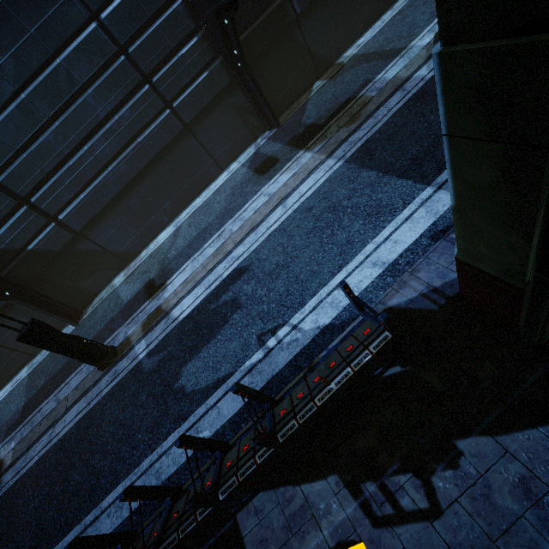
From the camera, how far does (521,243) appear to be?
2.54 metres

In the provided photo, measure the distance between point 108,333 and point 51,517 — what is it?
506 cm

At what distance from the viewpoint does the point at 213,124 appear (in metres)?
11.2

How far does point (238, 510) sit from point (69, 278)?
1140 cm

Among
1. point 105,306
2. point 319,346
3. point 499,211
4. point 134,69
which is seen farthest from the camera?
point 105,306

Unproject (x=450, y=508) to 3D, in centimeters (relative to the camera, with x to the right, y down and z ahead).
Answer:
(207, 274, 322)

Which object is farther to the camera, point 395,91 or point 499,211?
point 395,91

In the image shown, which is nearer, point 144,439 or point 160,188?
point 144,439

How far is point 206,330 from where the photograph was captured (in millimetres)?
7191

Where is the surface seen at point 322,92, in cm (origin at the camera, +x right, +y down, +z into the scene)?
(195, -747, 1125)

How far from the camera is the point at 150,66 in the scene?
9281mm

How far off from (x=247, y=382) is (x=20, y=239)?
405 inches

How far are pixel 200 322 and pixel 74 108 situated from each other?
818cm

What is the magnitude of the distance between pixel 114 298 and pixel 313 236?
890cm

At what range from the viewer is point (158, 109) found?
32.7 feet

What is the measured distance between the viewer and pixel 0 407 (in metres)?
11.5

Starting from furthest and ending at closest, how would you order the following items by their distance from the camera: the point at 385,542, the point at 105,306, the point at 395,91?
the point at 105,306 → the point at 395,91 → the point at 385,542

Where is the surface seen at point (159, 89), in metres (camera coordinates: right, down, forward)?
(-4.09, -6.56, 9.74)

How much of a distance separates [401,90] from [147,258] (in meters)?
10.9

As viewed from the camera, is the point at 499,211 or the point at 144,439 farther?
the point at 144,439

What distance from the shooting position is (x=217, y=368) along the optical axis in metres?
6.29

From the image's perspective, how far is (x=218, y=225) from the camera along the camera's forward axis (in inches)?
390

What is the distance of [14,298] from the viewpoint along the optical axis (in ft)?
33.4
